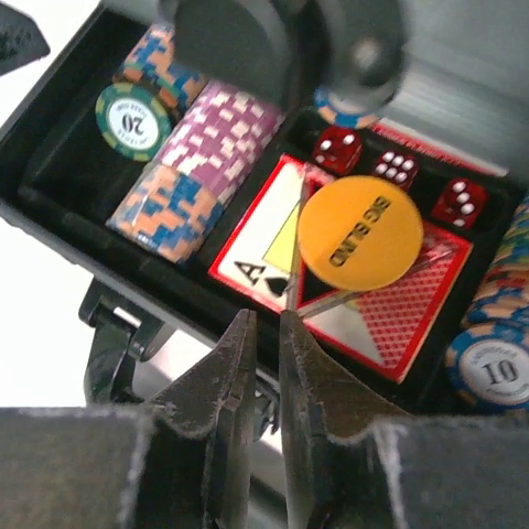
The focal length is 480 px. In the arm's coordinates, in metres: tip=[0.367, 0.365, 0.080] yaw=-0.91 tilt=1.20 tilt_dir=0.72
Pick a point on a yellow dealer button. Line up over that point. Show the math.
Yellow dealer button: at (359, 235)
Going straight down, the gripper lands at: (292, 348)
Gap right in the image ≈ 0.032 m
Gap up in the image ≈ 0.037 m
Image right, in the arm's axes = (cos(yaw), sin(yaw)) = (cos(-0.91), sin(-0.91)) = (0.614, -0.790)
Image up, in the arm's axes = (-sin(yaw), cos(yaw)) = (0.790, 0.614)
Move = gap right × image right + gap up × image up = 0.032 × (0.614, -0.790) + 0.037 × (0.790, 0.614) = (0.049, -0.003) m
Target = tip + move = (0.367, 0.365) + (0.049, -0.003) = (0.416, 0.362) m
Distance to move = √(0.049² + (-0.003)²) = 0.049 m
Lined up to begin with (within 0.02 m)? 0.049 ≥ 0.02, so no
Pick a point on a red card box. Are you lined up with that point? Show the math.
Red card box: at (376, 298)
Going straight down, the gripper lands at: (292, 348)
Gap right in the image ≈ 0.038 m
Gap up in the image ≈ 0.016 m
Image right, in the arm's axes = (cos(yaw), sin(yaw)) = (cos(-0.91), sin(-0.91)) = (0.614, -0.790)
Image up, in the arm's axes = (-sin(yaw), cos(yaw)) = (0.790, 0.614)
Move = gap right × image right + gap up × image up = 0.038 × (0.614, -0.790) + 0.016 × (0.790, 0.614) = (0.036, -0.020) m
Target = tip + move = (0.367, 0.365) + (0.036, -0.020) = (0.403, 0.345) m
Distance to move = √(0.036² + (-0.020)²) = 0.041 m
Lined up (within 0.02 m)? 0.041 ≥ 0.02, so no
